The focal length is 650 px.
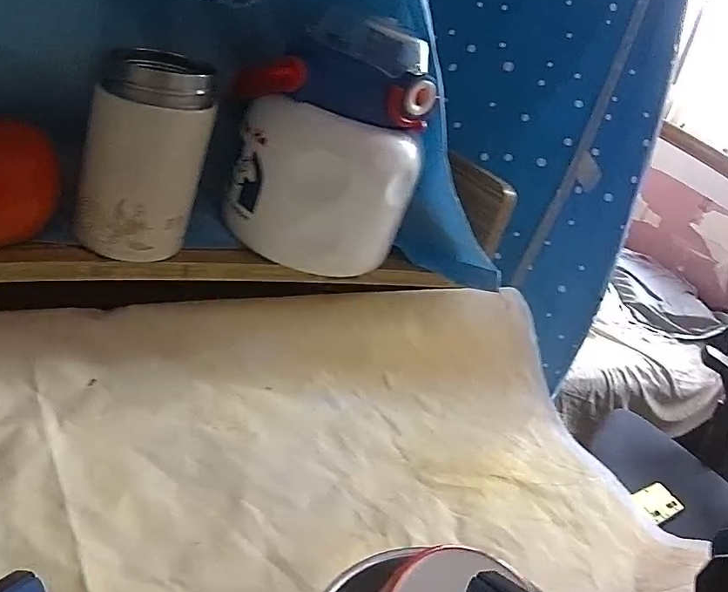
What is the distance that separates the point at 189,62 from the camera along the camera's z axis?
33.9 centimetres

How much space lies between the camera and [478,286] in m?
0.480

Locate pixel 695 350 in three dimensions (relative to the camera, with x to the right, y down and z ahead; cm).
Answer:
(111.3, 13.2, 197.9)

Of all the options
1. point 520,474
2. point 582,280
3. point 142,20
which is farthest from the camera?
point 582,280

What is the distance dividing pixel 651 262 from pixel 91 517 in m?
2.749

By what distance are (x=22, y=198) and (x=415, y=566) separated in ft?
0.858

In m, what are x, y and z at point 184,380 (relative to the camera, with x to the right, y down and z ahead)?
(-0.106, 0.049, 0.373)

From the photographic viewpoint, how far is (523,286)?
0.650 metres

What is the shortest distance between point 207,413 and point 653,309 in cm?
210.0

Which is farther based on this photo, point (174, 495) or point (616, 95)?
point (616, 95)

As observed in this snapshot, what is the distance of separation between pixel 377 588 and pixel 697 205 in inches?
111.25

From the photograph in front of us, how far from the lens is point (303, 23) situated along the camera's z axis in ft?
1.263

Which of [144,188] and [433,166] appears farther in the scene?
[433,166]

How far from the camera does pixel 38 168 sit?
30.9 centimetres

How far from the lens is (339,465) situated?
353 mm

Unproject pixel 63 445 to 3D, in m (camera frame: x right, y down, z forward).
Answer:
(-0.148, 0.071, 0.291)

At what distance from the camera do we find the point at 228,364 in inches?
15.56

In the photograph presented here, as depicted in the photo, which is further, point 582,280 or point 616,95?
point 582,280

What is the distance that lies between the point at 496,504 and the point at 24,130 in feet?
1.116

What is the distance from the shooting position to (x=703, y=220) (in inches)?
100.93

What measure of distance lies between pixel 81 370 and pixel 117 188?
0.107 m

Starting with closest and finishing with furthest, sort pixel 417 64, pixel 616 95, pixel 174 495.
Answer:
pixel 174 495
pixel 417 64
pixel 616 95

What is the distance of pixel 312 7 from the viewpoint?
38.5 cm
